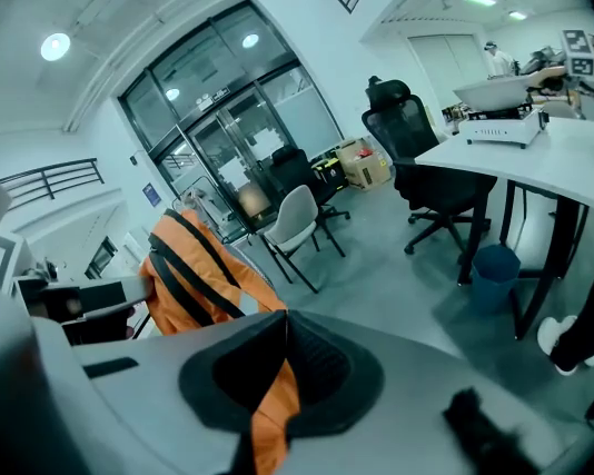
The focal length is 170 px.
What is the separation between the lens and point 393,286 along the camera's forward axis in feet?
3.402

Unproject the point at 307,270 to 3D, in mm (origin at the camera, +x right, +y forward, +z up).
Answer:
(100, 1597, -314)

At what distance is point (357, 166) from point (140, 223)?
14.066 ft

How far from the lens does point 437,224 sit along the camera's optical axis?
1.057 meters

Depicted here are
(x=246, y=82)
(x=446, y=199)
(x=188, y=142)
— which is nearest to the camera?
(x=446, y=199)

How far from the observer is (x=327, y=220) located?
2.204 meters

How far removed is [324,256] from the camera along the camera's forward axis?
164.9 centimetres

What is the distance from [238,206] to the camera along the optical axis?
3168mm

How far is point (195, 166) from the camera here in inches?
111.87

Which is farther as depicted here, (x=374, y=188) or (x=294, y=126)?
(x=294, y=126)

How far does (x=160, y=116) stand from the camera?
2.386 metres

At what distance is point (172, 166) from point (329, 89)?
3.207 meters

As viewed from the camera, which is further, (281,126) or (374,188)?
(281,126)

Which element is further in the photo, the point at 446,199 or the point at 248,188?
the point at 248,188

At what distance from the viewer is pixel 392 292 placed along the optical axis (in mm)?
1009

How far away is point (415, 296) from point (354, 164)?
1.929m

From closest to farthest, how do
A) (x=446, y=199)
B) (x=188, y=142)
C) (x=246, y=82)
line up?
(x=446, y=199) → (x=246, y=82) → (x=188, y=142)

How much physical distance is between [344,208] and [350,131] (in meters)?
1.385

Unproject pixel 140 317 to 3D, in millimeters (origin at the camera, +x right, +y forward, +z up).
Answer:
(-925, 746, -484)

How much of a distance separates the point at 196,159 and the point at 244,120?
1163 millimetres

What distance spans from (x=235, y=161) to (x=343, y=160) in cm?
188.4

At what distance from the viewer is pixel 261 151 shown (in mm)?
2815

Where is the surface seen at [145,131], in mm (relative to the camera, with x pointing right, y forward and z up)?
(-3100, 2452, 2175)
